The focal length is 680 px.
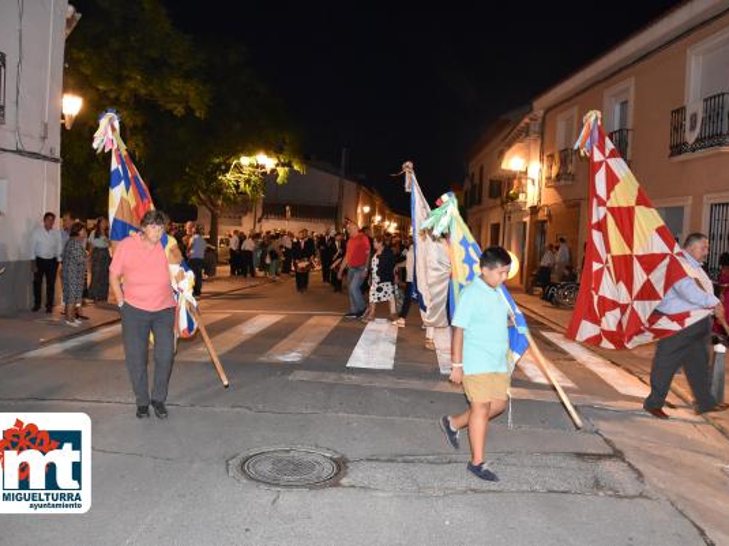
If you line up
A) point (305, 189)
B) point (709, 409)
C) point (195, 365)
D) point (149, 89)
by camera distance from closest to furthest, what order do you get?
point (709, 409) < point (195, 365) < point (149, 89) < point (305, 189)

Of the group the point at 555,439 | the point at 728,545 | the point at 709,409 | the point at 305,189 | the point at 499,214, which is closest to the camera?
the point at 728,545

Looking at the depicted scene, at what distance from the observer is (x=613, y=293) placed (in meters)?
7.79

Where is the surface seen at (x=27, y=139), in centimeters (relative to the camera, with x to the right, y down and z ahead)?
(-620, -246, 1252)

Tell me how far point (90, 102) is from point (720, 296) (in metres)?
18.0

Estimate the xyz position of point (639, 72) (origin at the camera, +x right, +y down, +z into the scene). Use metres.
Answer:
(6.85, -4.98, 16.77)

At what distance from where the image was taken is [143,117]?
2092cm

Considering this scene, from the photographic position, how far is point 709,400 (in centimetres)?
678

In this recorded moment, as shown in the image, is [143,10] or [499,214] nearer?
[143,10]

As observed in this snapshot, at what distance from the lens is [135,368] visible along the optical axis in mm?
5807

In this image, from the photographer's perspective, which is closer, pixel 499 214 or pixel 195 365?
pixel 195 365

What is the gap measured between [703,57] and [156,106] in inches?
754

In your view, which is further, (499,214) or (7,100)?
(499,214)

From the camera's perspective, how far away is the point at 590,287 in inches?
314

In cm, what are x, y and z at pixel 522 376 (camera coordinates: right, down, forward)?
(193, 127, 826)

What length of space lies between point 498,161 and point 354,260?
65.4ft

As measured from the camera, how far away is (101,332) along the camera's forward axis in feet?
34.2

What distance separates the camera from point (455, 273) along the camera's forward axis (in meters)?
7.30

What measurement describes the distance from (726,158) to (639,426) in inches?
349

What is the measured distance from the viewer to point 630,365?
378 inches

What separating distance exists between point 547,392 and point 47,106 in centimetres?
1082

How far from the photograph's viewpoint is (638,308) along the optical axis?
24.7 feet

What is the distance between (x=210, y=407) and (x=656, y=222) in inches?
197
